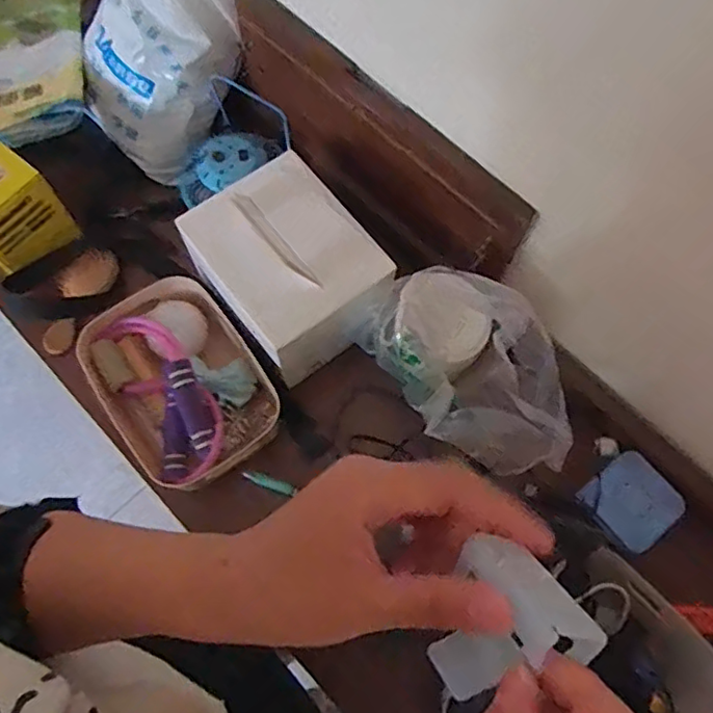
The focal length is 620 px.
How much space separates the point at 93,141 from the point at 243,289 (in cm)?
30.2

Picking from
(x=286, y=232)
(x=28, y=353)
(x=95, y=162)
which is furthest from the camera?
(x=28, y=353)

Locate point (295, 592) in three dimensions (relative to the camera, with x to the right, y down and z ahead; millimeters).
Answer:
(-24, 93, 244)

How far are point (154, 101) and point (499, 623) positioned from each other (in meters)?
0.684

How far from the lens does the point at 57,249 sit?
72.2 cm

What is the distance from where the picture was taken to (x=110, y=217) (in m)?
0.721

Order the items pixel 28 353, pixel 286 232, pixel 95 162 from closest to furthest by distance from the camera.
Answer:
pixel 286 232 < pixel 95 162 < pixel 28 353

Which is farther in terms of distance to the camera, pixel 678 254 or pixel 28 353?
pixel 28 353

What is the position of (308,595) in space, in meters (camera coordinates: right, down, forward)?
(-0.019, 0.094, 0.242)

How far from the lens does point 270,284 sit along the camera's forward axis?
0.610 m

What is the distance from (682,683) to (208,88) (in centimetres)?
76.5

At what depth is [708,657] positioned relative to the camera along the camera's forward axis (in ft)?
1.750

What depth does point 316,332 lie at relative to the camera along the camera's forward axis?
59.6 cm

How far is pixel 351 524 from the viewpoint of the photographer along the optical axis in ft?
0.772

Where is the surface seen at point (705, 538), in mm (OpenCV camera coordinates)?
(441, 231, 782)

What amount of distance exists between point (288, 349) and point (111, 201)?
346mm

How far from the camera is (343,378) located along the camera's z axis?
691 mm

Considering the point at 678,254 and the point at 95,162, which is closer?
the point at 678,254

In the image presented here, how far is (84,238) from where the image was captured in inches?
28.78

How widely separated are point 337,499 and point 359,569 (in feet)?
0.089

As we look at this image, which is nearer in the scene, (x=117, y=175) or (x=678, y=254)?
(x=678, y=254)

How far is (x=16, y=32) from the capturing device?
811 mm

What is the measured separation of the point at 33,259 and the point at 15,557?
1.700 ft
